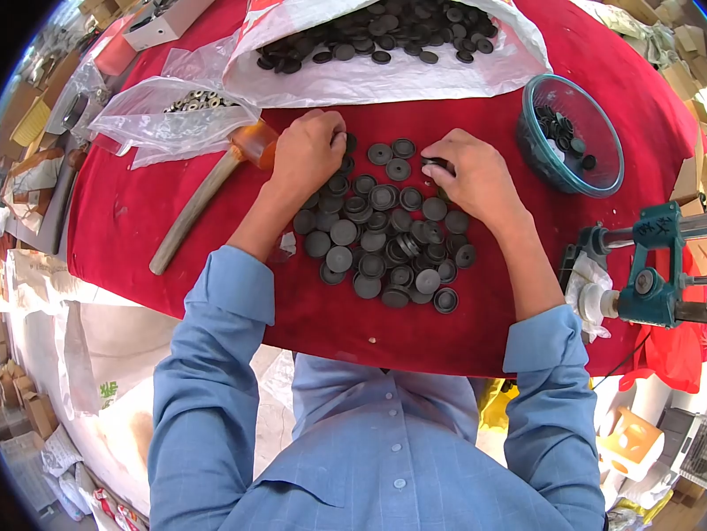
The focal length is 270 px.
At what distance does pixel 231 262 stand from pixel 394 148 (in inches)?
10.23

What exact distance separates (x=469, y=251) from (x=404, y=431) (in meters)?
0.250

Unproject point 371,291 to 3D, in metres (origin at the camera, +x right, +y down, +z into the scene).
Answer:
(0.023, 0.032, 0.340)

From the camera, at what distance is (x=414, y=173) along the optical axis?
35.8 centimetres

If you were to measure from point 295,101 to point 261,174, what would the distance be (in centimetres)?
11.8

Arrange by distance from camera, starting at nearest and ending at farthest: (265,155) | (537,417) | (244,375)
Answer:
(537,417) < (244,375) < (265,155)

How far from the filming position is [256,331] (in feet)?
0.989

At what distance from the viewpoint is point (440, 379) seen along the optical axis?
0.485m

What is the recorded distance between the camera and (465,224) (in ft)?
1.108

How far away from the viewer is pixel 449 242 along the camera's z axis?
34.6cm

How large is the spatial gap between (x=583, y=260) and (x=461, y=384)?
13.61 inches

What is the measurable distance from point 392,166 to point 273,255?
202 millimetres

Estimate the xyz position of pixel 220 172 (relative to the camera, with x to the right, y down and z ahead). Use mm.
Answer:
(-188, -131, 332)

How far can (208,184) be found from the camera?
13.12 inches

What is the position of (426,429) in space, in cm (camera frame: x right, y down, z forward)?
(8.7, 20.4, 28.4)

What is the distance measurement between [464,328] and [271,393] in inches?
37.71

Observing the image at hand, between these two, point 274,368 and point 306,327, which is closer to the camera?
point 306,327

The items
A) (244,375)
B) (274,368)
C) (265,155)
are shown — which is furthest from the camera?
(274,368)

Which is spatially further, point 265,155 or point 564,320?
point 265,155

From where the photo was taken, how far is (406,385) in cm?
44.4

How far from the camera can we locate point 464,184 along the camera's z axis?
0.272 meters

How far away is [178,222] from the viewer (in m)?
0.338

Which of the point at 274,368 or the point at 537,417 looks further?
the point at 274,368
